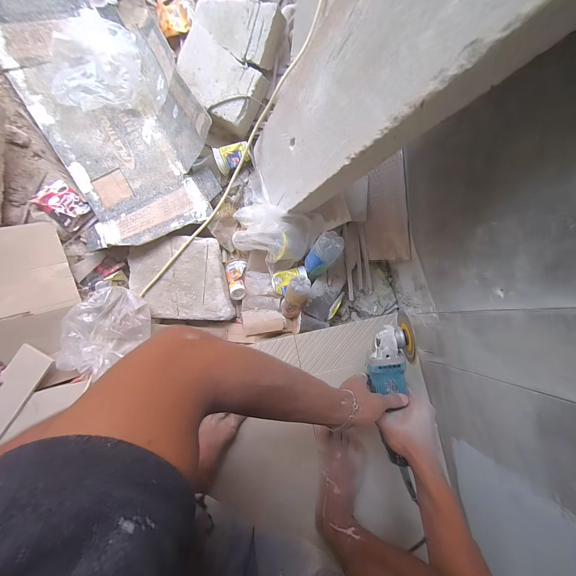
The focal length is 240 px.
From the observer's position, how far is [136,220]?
605 millimetres

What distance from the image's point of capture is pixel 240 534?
15.86 inches

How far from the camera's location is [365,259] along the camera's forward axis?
0.66 m

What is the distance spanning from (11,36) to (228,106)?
0.49 meters

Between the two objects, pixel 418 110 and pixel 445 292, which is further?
pixel 445 292

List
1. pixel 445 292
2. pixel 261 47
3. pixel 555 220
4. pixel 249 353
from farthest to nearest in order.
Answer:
pixel 261 47
pixel 445 292
pixel 555 220
pixel 249 353

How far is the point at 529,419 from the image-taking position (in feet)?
1.19

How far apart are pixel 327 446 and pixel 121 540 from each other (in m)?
0.53

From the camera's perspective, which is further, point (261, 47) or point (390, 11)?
point (261, 47)

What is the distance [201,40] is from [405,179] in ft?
1.82

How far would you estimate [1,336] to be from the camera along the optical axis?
55.0cm

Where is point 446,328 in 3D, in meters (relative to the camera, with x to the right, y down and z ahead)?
(0.322, 0.083, 0.498)

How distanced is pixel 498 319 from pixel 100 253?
0.83 metres

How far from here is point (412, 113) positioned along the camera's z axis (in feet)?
0.90

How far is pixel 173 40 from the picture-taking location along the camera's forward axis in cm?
62.9

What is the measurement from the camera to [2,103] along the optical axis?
0.56 metres

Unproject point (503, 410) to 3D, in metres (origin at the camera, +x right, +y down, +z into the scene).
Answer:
(0.355, 0.202, 0.404)

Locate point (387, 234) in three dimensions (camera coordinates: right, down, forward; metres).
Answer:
(0.242, -0.130, 0.593)

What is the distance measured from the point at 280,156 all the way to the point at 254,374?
17.68 inches

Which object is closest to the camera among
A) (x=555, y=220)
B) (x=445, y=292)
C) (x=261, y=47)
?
(x=555, y=220)

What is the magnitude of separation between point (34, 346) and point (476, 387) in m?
0.96

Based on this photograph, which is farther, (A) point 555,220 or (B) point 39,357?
(B) point 39,357

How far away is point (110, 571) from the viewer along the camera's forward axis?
0.344 ft
